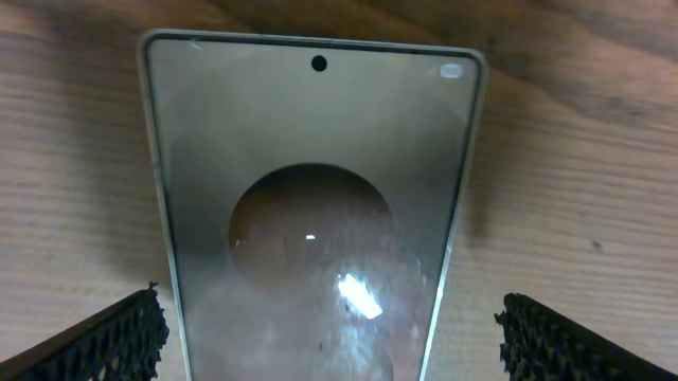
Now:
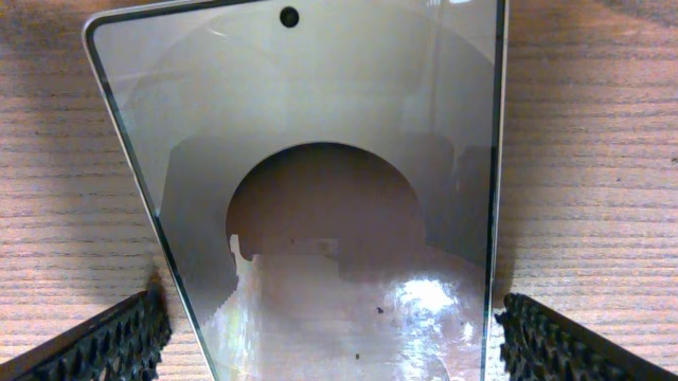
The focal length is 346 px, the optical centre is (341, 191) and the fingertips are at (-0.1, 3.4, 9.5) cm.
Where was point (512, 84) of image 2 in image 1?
[477, 141]
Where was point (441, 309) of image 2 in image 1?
[395, 313]
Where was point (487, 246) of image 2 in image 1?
[440, 264]
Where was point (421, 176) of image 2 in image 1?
[398, 202]
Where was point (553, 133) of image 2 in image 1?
[500, 182]
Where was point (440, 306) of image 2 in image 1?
[395, 310]
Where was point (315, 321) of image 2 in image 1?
[290, 312]
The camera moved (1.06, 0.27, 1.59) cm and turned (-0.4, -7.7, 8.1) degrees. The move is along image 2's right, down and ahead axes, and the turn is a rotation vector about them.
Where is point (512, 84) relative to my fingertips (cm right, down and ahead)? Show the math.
Same point in image 1: (477, 141)
Lens distortion: small
With the camera's turn undone = (477, 141) rotated by (0.4, 7.7, -8.1) degrees = (525, 112)
Shift in y = 112 - 84 = 28 px
Pixels from centre = 112 - 191 = -79 px
Depth = (focal length × move down - pixels from centre × move ahead) / shift = (346 × 0.27 - (-79) × 1.59) / 28 = (93.42 - (-125.61)) / 28 = 219.03 / 28 = 7.8 cm
Right of the camera = (x - centre x) × depth / focal length = (512 - 341) × 7.8 / 346 = 3.9 cm
Down from the camera = (y - centre y) × depth / focal length = (84 - 191) × 7.8 / 346 = -2.4 cm
From the fingertips = (right, down, depth) - fingertips = (3.9, -2.4, 7.8) - (-0.1, 3.4, 9.5) = (4.0, -5.8, -1.7) cm
Between the fingers? no
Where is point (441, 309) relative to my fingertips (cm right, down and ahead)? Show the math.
Same point in image 1: (395, 313)
Lens distortion: small
With the camera's turn undone = (395, 313) rotated by (0.4, 7.7, -8.1) degrees = (461, 302)
Shift in x = 461 - 441 = 20 px
Pixels from centre = 461 - 341 = 120 px
Depth = (focal length × move right - pixels from centre × move ahead) / shift = (346 × 1.06 - 120 × 1.59) / 20 = (366.76 - 190.8) / 20 = 175.96 / 20 = 8.8 cm
Right of the camera = (x - centre x) × depth / focal length = (441 - 341) × 8.8 / 346 = 2.5 cm
Down from the camera = (y - centre y) × depth / focal length = (309 - 191) × 8.8 / 346 = 3.0 cm
From the fingertips = (right, down, depth) - fingertips = (2.5, 3.0, 8.8) - (-0.1, 3.4, 9.5) = (2.6, -0.4, -0.7) cm
Between the fingers? maybe
